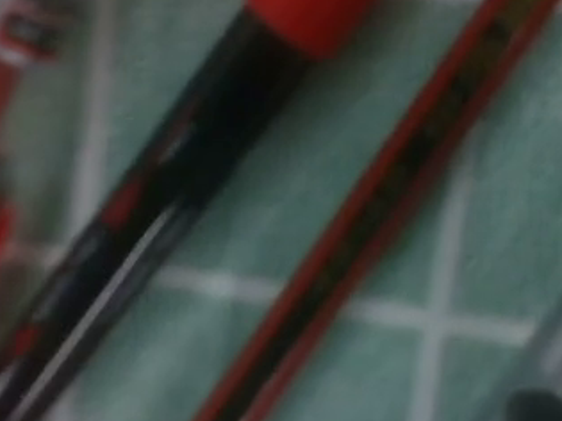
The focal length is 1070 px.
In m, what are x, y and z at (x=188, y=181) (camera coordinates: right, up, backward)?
(-0.012, 0.004, -0.140)

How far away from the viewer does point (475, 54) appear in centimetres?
13.5

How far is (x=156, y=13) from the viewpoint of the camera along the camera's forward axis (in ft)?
0.485

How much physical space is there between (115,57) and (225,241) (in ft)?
0.095

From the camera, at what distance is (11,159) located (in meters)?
0.154

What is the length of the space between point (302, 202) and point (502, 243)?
27 millimetres

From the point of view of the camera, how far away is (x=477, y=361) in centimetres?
14.4

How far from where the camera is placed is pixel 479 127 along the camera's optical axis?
141 millimetres

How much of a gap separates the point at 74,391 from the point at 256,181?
41mm

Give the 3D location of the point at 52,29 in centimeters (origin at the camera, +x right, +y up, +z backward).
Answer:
(-3.0, 2.4, -14.6)

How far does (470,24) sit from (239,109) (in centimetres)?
3.1

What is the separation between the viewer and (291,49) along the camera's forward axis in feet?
0.445

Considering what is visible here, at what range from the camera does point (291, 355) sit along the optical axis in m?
0.143

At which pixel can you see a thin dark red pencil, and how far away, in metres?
[368, 238], 0.140 metres

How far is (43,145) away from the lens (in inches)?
6.01
